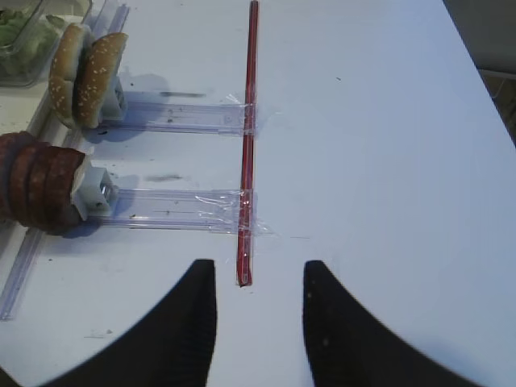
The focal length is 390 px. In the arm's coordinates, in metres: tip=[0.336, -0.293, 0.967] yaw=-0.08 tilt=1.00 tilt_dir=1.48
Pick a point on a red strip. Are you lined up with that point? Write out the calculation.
Red strip: pixel (246, 161)
Spot straight below the gripper: (255, 385)
Error right in the image ~ -0.010 m
Error up in the image ~ 0.189 m
Image right, in the arm's axes = (cos(yaw), sin(yaw)) = (cos(-0.08), sin(-0.08)) = (0.997, -0.080)
Image up, in the arm's axes = (-sin(yaw), cos(yaw)) = (0.080, 0.997)
Move = error right * image right + error up * image up = -0.010 * (0.997, -0.080) + 0.189 * (0.080, 0.997) = (0.005, 0.189) m
Goal = tip + move = (0.336, -0.293) + (0.005, 0.189) = (0.341, -0.104) m
Distance to move = sqrt(0.005**2 + 0.189**2) = 0.189 m
Lined up (within 0.02 m)? 0.189 >= 0.02, so no
